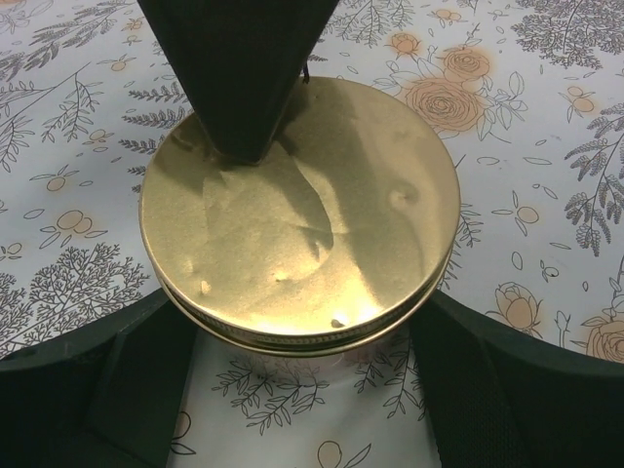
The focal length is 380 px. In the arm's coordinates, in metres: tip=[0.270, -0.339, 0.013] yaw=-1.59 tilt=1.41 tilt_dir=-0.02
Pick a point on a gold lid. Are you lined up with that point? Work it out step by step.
Gold lid: pixel (306, 253)
Going straight down, the gripper lands at: (300, 283)
Error right in the image ≈ 0.001 m
Error up in the image ≈ -0.019 m, after correcting for the viewing angle (in raw pixels, the point is above the landing spot)
Image right, in the arm's axes = (cos(yaw), sin(yaw)) = (cos(-1.59), sin(-1.59)) = (-0.019, -1.000)
Image up, in the arm's axes = (-sin(yaw), cos(yaw)) = (1.000, -0.019)
Move = error right × image right + error up × image up = 0.001 × (-0.019, -1.000) + (-0.019) × (1.000, -0.019) = (-0.019, -0.001) m
Target = tip + move = (0.270, -0.339) + (-0.019, -0.001) = (0.251, -0.340) m
Length of the move = √((-0.019)² + (-0.001)²) = 0.019 m
Lined up (within 0.02 m)? 0.019 < 0.02, so yes
